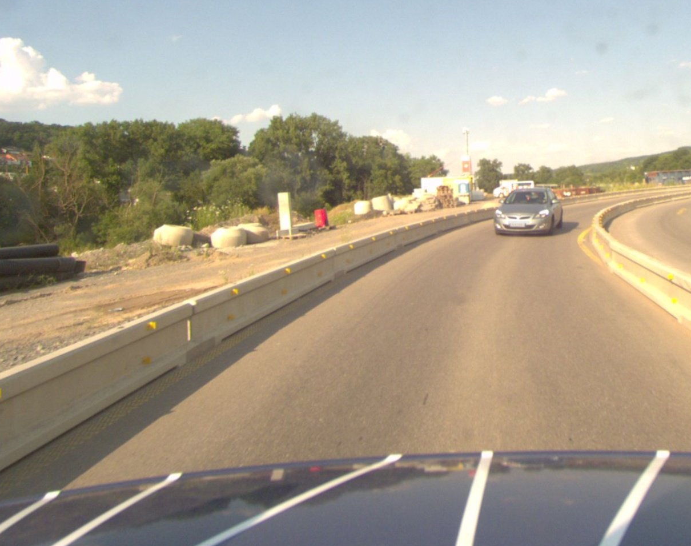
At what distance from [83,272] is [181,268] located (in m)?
2.36

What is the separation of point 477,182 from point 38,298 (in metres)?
50.8

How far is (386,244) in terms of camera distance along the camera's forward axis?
1225 centimetres

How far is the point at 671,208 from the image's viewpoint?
24.5 m

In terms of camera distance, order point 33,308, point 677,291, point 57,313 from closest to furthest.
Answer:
point 677,291
point 57,313
point 33,308

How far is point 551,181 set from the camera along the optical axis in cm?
6708

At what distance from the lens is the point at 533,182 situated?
60.6 metres

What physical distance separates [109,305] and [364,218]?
2288 cm

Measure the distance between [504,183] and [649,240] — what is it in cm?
5515

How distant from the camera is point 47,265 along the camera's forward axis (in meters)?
15.7

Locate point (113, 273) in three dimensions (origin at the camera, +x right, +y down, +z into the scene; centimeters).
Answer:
(-622, -15, 1749)

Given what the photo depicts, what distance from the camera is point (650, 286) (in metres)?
6.21

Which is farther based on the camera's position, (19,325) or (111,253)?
(111,253)

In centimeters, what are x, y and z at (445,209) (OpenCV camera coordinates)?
(696, -425, 3484)

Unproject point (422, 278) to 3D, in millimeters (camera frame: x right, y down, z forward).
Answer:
(1472, 111, 9496)

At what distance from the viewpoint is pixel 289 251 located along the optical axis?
19.5 metres

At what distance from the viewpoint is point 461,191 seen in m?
50.4

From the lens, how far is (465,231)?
17.9 metres

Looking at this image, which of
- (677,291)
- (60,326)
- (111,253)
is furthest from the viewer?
(111,253)

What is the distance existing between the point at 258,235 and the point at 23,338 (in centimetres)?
1341

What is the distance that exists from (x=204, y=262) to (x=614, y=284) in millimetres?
13097

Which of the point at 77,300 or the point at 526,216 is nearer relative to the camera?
the point at 77,300
